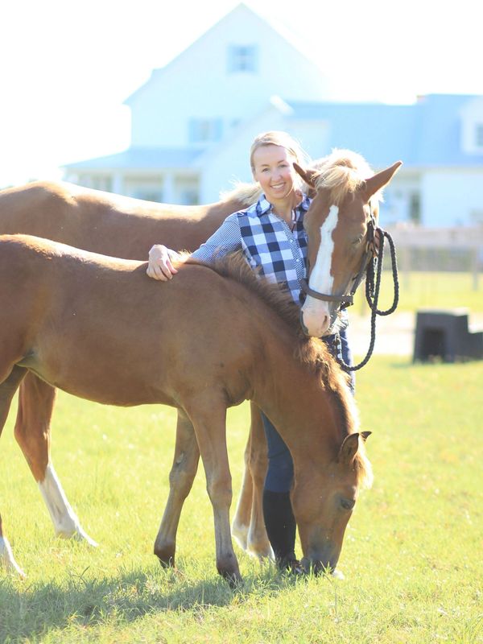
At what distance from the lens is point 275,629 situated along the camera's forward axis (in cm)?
734

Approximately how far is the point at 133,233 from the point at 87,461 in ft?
9.02

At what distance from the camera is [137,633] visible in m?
7.24

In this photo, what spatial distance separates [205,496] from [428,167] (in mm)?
57635

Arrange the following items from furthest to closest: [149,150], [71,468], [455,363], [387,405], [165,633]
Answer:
[149,150]
[455,363]
[387,405]
[71,468]
[165,633]

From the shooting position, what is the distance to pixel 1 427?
359 inches

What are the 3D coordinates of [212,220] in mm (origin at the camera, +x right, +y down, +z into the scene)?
(-179, -635, 11586)

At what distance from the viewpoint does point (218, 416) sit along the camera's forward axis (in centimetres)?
851

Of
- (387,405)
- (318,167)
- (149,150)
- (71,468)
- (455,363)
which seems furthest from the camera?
(149,150)

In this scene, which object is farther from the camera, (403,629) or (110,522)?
(110,522)

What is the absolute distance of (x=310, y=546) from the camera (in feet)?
29.2

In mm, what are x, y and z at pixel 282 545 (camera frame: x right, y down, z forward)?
(212, 1163, 9602)

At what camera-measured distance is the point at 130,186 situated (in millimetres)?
76375

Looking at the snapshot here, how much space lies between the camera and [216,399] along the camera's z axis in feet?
27.9

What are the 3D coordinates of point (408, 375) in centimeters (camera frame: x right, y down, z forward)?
(218, 70, 2411)

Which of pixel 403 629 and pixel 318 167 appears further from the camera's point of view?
pixel 318 167

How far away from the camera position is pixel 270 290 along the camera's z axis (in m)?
8.95

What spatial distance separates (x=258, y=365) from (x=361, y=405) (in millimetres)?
11659

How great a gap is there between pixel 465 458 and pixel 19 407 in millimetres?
5390

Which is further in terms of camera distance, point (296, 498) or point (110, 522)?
point (110, 522)

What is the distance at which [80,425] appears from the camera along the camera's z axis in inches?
671

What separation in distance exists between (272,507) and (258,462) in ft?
3.55

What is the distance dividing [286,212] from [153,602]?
2.47 meters
